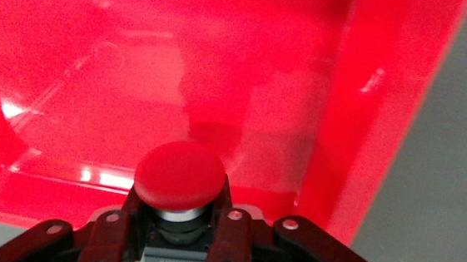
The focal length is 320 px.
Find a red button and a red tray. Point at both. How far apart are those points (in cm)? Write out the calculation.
Red button: pixel (181, 176), depth ≈ 13.3 cm
Red tray: pixel (270, 22), depth ≈ 13.7 cm
Gap in the image plane ≈ 7.4 cm
Depth gap = 13.7 - 13.3 = 0.4 cm
Total distance = sqrt(gap in the image plane^2 + depth gap^2) = sqrt(7.4^2 + 0.4^2) = 7.4 cm
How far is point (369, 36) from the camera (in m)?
0.120
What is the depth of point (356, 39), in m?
0.127
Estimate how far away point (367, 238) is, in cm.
20.7
